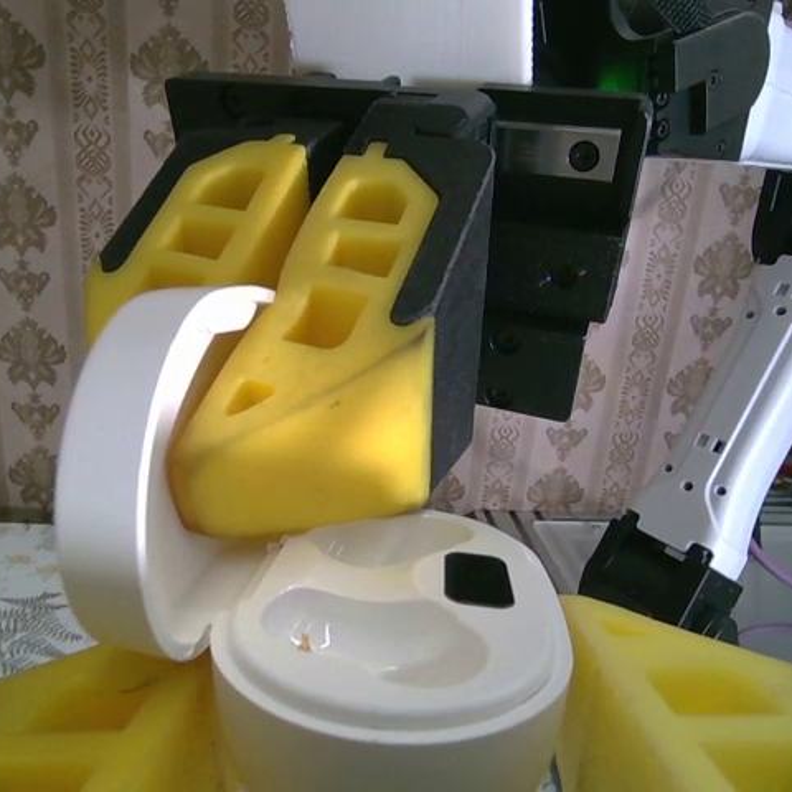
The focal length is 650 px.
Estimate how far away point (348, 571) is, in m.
0.076
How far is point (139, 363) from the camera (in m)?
0.066
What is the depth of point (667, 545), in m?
0.381
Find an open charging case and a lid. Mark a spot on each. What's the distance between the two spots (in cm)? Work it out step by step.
Open charging case: at (398, 662), depth ~ 6.5 cm
Lid: at (136, 464), depth ~ 6.1 cm
Gap across the image ~ 3.2 cm
Depth gap = 6.5 - 6.1 = 0.4 cm
Total distance = sqrt(gap across the image**2 + depth gap**2) = sqrt(3.2**2 + 0.4**2) = 3.2 cm
